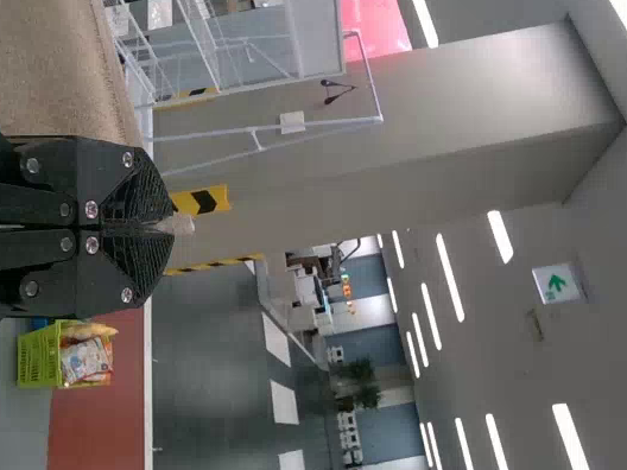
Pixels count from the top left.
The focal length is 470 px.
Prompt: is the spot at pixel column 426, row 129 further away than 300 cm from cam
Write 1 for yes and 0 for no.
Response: 0

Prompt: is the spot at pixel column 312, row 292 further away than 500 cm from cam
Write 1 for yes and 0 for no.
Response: 1

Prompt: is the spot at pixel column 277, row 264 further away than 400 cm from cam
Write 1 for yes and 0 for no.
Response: 1

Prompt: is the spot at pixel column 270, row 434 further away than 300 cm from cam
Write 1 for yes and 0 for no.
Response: 1

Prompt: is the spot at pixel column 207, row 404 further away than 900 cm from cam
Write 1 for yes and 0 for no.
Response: 0

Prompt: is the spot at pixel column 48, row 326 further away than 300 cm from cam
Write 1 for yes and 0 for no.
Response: 0

